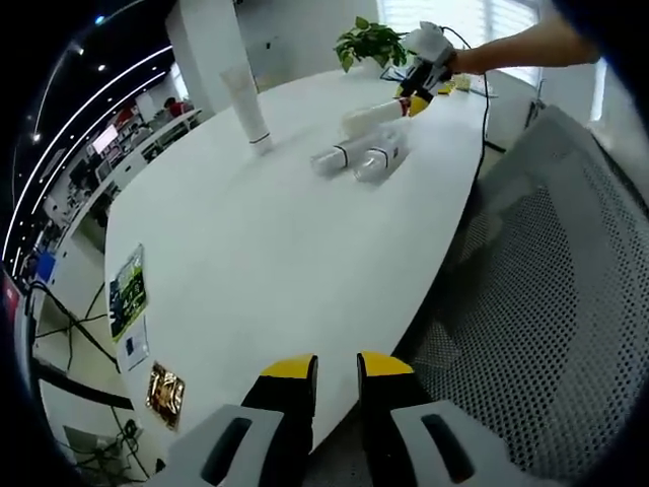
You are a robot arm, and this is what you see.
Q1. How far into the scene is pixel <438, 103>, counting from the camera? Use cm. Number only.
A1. 46.3

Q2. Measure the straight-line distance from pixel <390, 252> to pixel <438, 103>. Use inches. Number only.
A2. 23.0

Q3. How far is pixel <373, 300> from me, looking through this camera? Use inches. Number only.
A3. 6.9

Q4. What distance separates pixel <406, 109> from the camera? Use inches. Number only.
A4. 12.4

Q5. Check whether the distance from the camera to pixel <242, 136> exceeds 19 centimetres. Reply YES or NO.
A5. YES

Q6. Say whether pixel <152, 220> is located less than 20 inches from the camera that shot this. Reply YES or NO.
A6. YES

